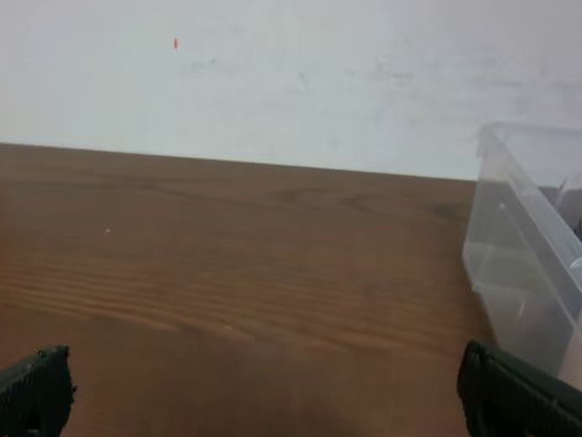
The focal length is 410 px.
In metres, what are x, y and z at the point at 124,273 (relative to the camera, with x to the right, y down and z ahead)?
(-0.160, 0.052, 0.379)

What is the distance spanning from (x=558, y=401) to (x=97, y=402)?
275 mm

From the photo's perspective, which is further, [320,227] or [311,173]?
[311,173]

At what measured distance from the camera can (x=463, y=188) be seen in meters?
0.600

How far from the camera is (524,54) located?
541 millimetres

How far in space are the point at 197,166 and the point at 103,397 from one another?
393 millimetres

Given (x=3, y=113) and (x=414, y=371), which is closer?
(x=414, y=371)

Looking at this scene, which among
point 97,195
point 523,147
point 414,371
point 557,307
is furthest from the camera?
point 97,195

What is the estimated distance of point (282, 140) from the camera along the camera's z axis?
604 millimetres

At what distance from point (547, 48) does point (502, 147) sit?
0.296 meters

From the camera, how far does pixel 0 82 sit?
574mm

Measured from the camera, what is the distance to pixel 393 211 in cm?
52.5

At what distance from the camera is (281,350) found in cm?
31.6

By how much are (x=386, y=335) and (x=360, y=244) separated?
133 mm

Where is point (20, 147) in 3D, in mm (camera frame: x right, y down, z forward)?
(-435, -114, 618)

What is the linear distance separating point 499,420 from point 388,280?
0.322 metres

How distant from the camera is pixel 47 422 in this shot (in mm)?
81

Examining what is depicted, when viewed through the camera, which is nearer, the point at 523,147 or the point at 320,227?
the point at 523,147

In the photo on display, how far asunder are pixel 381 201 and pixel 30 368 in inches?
19.80

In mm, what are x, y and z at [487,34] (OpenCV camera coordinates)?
(245, -231, 529)

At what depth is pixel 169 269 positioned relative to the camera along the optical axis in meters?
0.389

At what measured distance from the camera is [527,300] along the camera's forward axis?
27.4cm

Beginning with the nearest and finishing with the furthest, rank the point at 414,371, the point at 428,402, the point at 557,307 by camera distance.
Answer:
the point at 557,307 → the point at 428,402 → the point at 414,371
